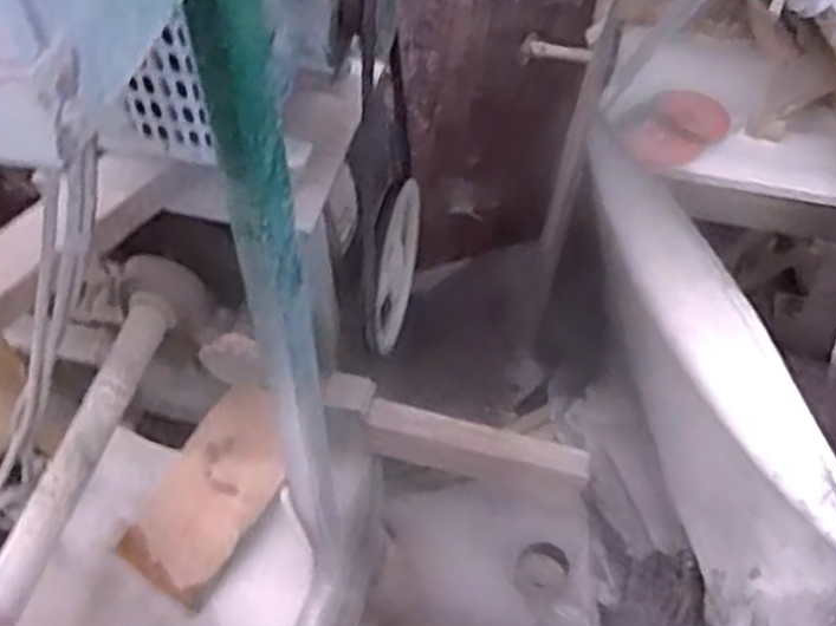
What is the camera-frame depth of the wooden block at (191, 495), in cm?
103.8
